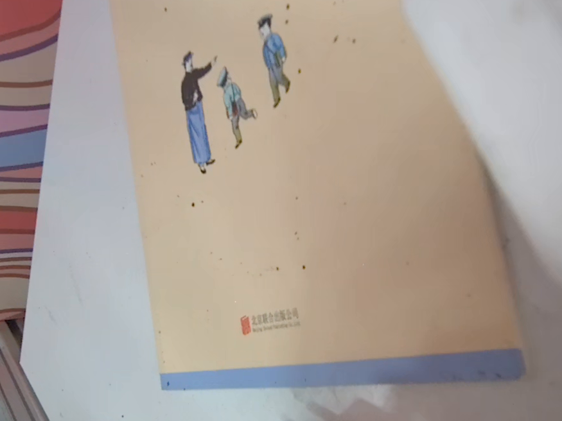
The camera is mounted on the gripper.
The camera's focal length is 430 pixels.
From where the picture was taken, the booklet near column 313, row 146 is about 150 mm away.
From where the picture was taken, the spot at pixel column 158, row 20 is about 218 mm away.
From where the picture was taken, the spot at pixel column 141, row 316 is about 224 mm away.
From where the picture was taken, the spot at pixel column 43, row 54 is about 355 mm away.
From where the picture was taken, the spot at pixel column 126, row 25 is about 238 mm away.
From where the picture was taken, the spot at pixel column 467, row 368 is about 112 mm away.
